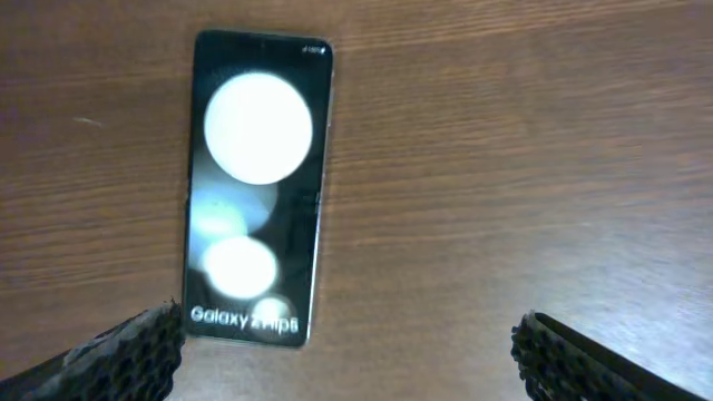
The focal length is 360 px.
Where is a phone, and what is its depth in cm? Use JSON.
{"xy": [263, 72], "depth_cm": 18.6}
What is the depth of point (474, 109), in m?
0.193
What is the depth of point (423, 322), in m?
0.207
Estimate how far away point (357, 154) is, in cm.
19.8
